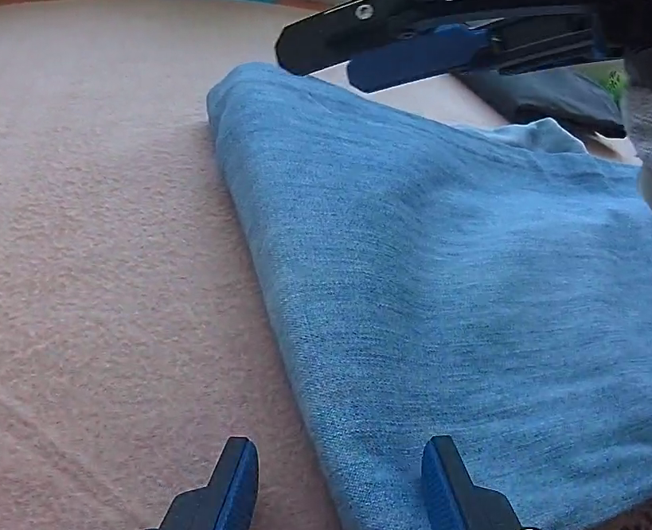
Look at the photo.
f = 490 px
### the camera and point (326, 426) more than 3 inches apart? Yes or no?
Yes

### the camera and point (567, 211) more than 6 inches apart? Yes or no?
Yes

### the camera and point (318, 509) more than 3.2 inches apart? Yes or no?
Yes

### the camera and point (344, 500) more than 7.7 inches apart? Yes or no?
No

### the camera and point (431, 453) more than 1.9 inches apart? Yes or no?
Yes

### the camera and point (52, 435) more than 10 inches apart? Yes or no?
No

